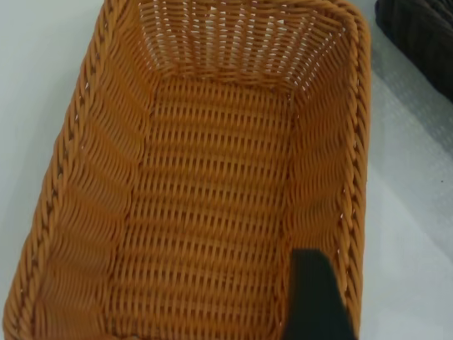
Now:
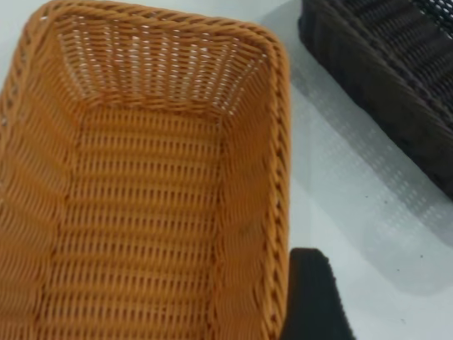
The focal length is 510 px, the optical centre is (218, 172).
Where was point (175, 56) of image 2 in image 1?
[251, 28]
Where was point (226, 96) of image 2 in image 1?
[300, 71]
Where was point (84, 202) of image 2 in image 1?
[156, 170]
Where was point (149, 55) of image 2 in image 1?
[225, 27]
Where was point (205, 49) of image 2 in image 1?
[282, 21]
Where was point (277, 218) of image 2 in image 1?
[353, 195]
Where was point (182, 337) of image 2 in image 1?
[248, 306]
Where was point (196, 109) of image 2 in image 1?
[268, 83]
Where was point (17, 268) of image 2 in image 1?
[94, 228]
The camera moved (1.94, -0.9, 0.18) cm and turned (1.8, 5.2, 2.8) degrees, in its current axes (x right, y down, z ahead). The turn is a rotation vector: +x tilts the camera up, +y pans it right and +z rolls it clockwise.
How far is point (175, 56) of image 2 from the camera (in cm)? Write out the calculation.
Same point in image 1: (251, 28)
Lens distortion: small
Without the rotation = (251, 28) rotated by (-1.8, -5.2, -2.8) degrees = (198, 45)
Shift in x = 198 − 175 = 23 px
Pixels from centre = 198 − 218 = -20 px
Depth = (focal length × move right − pixels from centre × move ahead) / shift = (510 × 1.94 − (-20) × 0.18) / 23 = (989.4 − (-3.6)) / 23 = 993 / 23 = 43.2 cm
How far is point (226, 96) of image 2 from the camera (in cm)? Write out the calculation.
Same point in image 1: (300, 71)
Lens distortion: small
Without the rotation = (300, 71) rotated by (-1.8, -5.2, -2.8) degrees = (248, 86)
Shift in x = 248 − 226 = 22 px
Pixels from centre = 248 − 218 = 30 px
Depth = (focal length × move right − pixels from centre × move ahead) / shift = (510 × 1.94 − 30 × 0.18) / 22 = (989.4 − 5.4) / 22 = 984 / 22 = 44.7 cm
